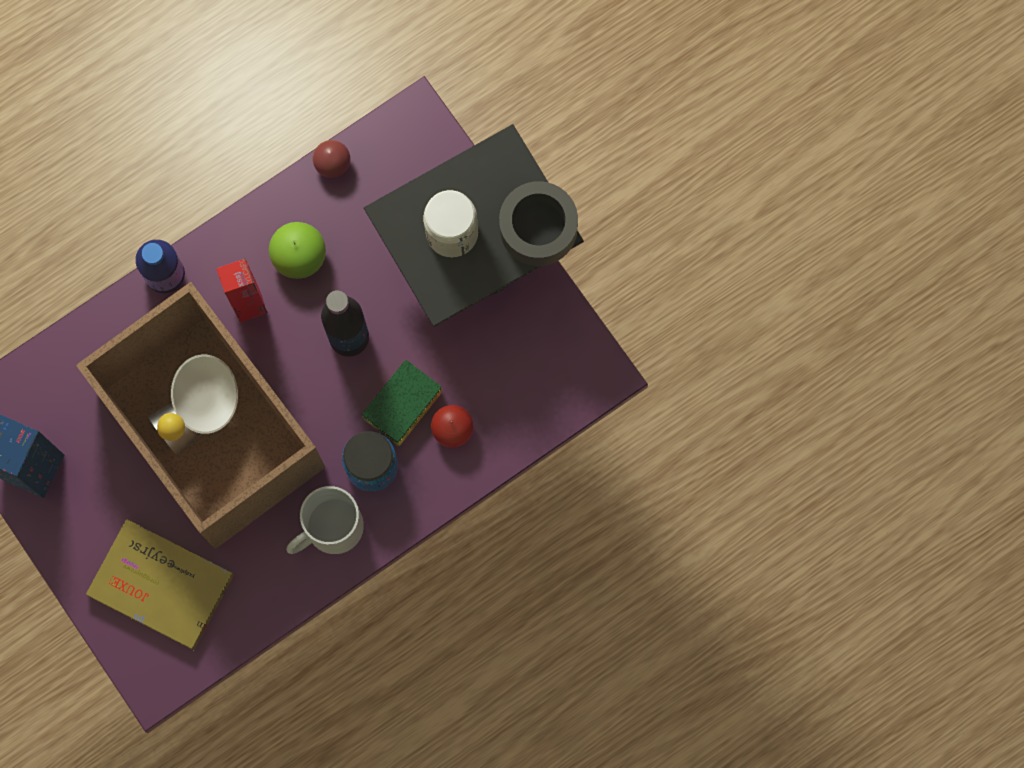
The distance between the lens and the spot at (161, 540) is three hundred sixty centimetres.
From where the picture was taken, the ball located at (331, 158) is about three hundred sixty-eight centimetres away.
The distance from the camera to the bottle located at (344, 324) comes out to three hundred fifty-two centimetres.
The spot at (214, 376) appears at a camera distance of three hundred sixty centimetres.
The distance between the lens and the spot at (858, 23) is four hundred fifty-three centimetres.
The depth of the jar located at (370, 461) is three hundred fifty-five centimetres.
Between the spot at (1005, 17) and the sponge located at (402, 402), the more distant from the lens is the spot at (1005, 17).
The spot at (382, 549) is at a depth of three hundred sixty-two centimetres.
